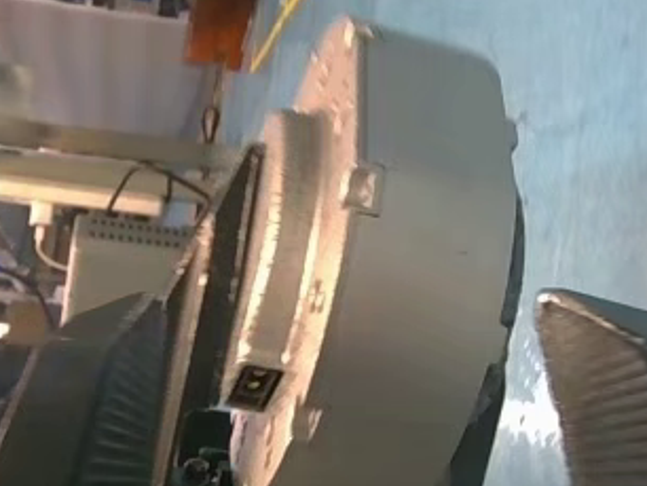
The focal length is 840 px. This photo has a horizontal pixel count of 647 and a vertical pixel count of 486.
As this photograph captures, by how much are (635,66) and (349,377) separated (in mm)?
196

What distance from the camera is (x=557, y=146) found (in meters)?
0.292

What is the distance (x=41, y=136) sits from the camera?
0.898m

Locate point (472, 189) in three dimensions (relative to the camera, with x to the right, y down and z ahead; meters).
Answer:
(0.016, -0.006, 0.093)

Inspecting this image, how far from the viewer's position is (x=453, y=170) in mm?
93

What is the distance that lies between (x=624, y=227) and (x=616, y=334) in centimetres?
17.2

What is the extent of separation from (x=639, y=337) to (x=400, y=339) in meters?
0.024

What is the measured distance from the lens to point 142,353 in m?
0.084

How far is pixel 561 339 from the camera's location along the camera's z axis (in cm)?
9.6

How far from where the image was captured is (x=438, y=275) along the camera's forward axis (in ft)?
0.300

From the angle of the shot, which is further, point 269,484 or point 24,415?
point 269,484

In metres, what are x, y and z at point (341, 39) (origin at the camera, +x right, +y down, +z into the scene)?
(0.002, -0.026, 0.105)

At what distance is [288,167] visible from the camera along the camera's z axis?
0.100m

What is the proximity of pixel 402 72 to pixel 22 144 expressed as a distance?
876 millimetres

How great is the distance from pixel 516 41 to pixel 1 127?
703mm

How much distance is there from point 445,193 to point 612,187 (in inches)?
7.15

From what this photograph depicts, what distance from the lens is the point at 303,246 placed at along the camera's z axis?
98mm

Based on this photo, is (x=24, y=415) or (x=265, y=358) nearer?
(x=24, y=415)

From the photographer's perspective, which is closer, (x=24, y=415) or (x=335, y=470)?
(x=24, y=415)

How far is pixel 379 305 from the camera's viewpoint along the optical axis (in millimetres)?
90

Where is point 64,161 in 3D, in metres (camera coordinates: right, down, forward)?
(-0.306, -0.096, 0.961)
